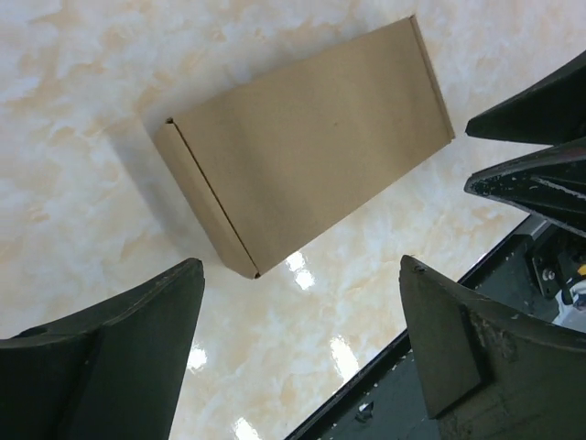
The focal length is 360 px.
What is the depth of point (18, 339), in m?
0.07
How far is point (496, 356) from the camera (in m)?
0.07
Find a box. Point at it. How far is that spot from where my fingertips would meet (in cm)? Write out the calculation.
Where the fingertips would meet: pixel (299, 266), depth ~ 14.9 cm
Box: pixel (271, 160), depth ~ 19.3 cm
Forward = object depth - fingertip depth = 19.3 - 14.9 = 4.4 cm
Right of the fingertips ~ -1.5 cm
Down from the fingertips ~ -5.1 cm
Straight-line distance = sqrt(forward**2 + right**2 + down**2) = sqrt(4.4**2 + (-1.5)**2 + (-5.1)**2) = 6.9 cm
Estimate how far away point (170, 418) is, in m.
0.11
